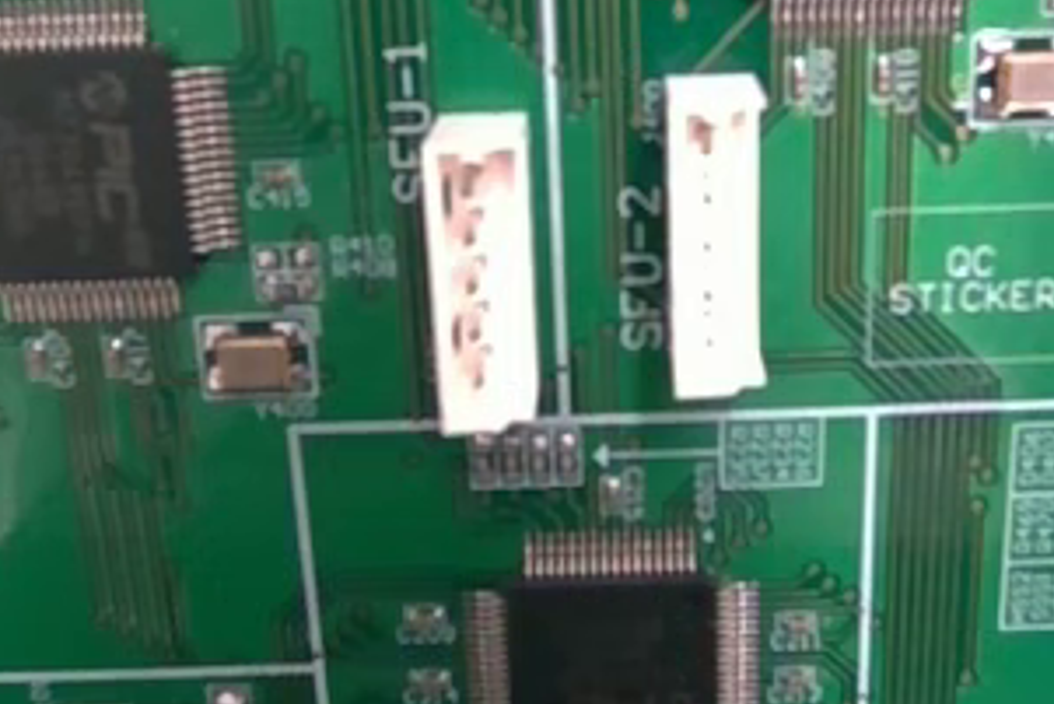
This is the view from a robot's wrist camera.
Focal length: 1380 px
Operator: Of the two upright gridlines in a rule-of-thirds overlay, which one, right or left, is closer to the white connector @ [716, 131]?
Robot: right
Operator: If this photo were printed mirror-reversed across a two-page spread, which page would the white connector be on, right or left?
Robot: left
